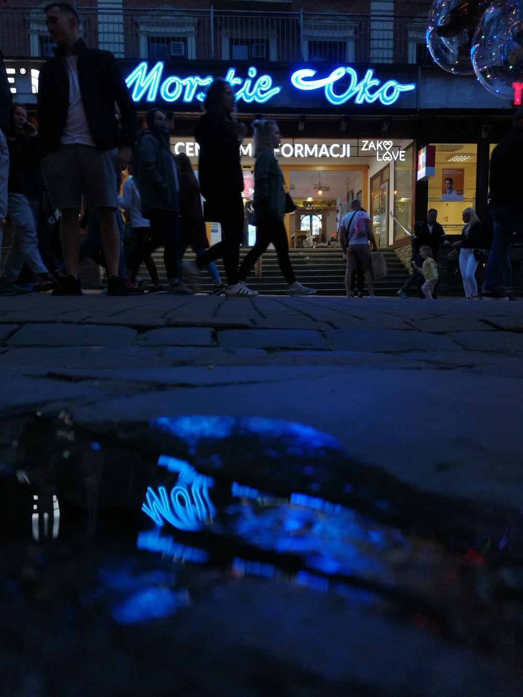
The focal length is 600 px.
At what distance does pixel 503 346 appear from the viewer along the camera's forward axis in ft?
8.46

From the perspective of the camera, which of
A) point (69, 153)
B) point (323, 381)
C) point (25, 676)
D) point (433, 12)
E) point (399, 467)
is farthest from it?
point (433, 12)

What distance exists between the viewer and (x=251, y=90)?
14484 mm

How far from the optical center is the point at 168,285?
5.89m

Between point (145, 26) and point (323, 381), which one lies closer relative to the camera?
point (323, 381)

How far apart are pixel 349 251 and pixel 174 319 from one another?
5462 mm

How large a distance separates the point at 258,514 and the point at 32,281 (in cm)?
664

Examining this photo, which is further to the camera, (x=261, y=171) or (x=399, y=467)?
(x=261, y=171)

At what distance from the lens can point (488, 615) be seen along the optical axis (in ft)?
1.82

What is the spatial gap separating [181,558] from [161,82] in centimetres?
1528

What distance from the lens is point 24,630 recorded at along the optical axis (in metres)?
0.51

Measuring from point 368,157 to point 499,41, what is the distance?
13.4m

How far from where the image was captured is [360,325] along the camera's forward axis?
2957 millimetres

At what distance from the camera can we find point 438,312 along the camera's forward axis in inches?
148

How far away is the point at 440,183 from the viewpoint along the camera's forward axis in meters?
16.1

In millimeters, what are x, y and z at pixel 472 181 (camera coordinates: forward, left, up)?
(15734, -5490, 4354)

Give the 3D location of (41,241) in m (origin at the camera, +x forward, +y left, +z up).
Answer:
(6.95, 2.53, 1.23)

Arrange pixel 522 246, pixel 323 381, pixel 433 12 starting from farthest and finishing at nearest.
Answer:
pixel 522 246 > pixel 433 12 > pixel 323 381

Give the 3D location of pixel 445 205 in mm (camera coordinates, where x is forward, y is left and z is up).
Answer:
(16000, -4863, 3777)

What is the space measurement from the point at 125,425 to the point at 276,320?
78.5 inches

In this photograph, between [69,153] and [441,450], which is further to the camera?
[69,153]

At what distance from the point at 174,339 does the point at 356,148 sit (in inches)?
604

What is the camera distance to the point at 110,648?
1.61 ft
